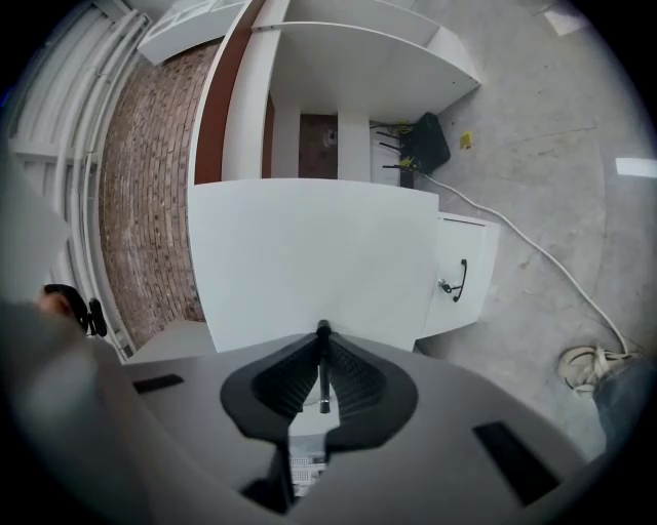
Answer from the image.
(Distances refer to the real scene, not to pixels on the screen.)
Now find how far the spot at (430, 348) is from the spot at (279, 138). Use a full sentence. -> The spot at (430, 348) lies at a distance from the spot at (279, 138) of about 47.5 inches.
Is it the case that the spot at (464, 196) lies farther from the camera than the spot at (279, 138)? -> no
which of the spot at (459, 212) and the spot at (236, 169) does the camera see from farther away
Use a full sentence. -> Of the spot at (459, 212) and the spot at (236, 169), the one sitting further away is the spot at (459, 212).
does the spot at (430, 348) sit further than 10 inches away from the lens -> yes
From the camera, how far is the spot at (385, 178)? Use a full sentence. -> The camera depth at the spot at (385, 178) is 28.1 inches.
